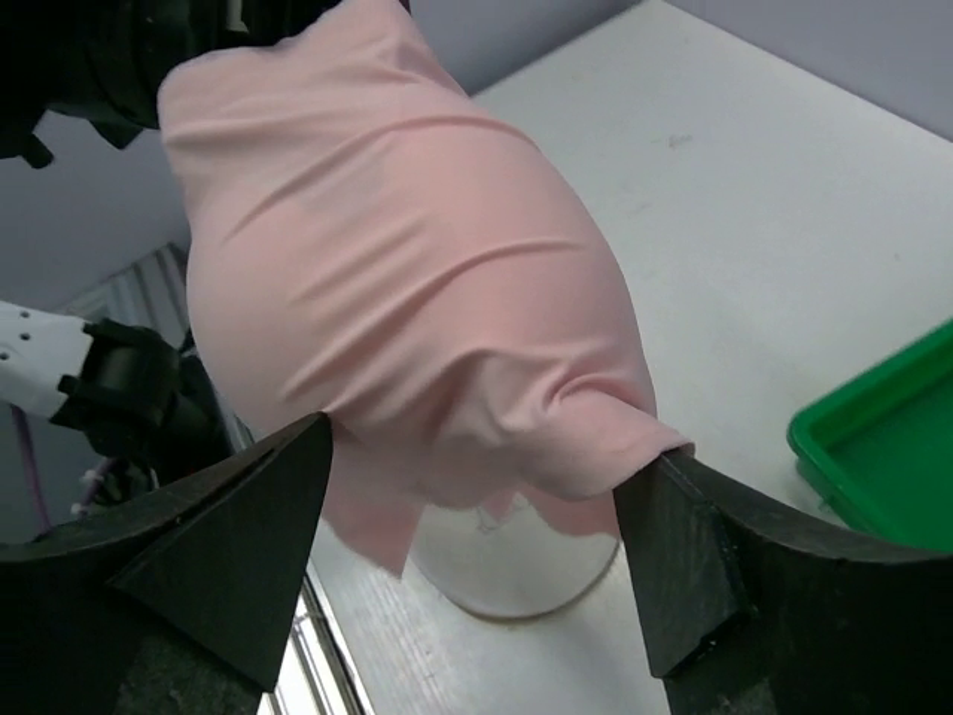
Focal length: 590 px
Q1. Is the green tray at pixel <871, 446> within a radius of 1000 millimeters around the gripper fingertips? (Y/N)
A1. Y

